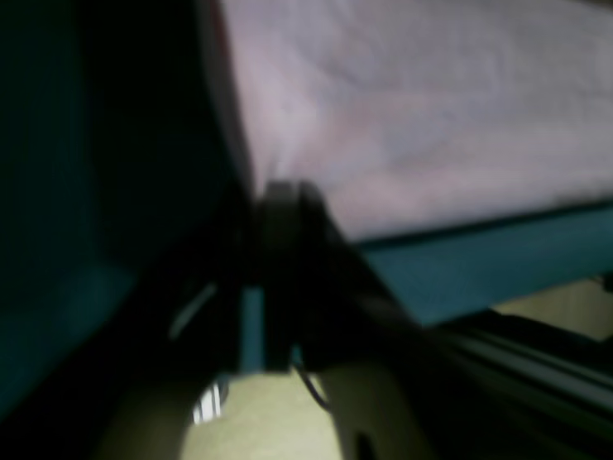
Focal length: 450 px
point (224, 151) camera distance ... 124mm
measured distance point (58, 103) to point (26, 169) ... 17mm
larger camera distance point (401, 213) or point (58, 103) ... Point (401, 213)
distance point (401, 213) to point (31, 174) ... 114mm
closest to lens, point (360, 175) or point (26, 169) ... Point (26, 169)
